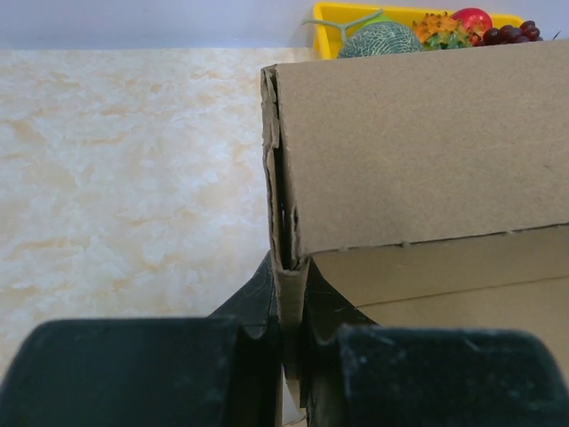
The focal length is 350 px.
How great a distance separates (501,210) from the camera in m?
0.066

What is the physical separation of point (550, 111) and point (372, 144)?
0.045 metres

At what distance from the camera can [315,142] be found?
0.074 meters

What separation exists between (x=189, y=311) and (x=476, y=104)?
13.04 inches

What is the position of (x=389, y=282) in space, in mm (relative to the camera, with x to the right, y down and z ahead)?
(59, 40, 203)

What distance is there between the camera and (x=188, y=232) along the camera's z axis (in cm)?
39.4

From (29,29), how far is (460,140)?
2.121 feet

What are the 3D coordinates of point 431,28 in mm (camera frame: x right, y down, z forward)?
(201, -260, 484)

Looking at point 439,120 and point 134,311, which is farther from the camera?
point 134,311

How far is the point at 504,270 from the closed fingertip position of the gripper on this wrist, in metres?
0.144

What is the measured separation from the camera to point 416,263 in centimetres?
18.6

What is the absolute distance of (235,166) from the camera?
0.447m

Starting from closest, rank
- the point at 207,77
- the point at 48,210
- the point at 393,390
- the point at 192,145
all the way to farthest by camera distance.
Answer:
1. the point at 393,390
2. the point at 48,210
3. the point at 192,145
4. the point at 207,77

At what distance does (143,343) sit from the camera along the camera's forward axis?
0.033 m

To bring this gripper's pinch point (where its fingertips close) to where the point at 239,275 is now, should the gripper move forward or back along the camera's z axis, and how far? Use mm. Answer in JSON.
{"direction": "forward", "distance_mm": 227}

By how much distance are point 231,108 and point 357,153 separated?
45.6 centimetres

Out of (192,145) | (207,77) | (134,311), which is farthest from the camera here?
(207,77)

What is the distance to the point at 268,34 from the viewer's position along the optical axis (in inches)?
22.61

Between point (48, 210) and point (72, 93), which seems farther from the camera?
point (72, 93)

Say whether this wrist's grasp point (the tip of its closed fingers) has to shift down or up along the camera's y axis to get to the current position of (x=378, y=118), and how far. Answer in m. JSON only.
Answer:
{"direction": "up", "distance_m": 0.041}

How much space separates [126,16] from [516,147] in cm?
59.3

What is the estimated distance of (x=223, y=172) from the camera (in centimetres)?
44.1

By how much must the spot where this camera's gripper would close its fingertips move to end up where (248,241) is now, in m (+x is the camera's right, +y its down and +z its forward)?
(-0.047, 0.012, 0.248)

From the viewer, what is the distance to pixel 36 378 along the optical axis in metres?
0.031

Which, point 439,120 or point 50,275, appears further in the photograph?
point 50,275

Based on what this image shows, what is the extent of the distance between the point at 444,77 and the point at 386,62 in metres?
0.015

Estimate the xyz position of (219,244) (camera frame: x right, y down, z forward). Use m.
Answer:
(-0.079, 0.034, 0.392)
